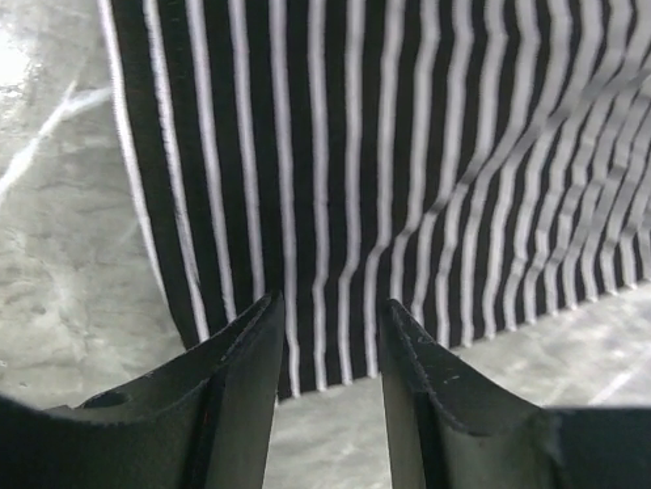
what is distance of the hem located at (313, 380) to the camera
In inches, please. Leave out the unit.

7.6

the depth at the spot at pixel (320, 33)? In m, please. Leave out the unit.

0.128

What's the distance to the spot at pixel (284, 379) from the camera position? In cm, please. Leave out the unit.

18.6

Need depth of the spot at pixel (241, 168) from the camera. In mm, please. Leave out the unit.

141

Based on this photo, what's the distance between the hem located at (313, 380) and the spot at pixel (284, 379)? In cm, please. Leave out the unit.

1.2

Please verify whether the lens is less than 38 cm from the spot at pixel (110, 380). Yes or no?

yes

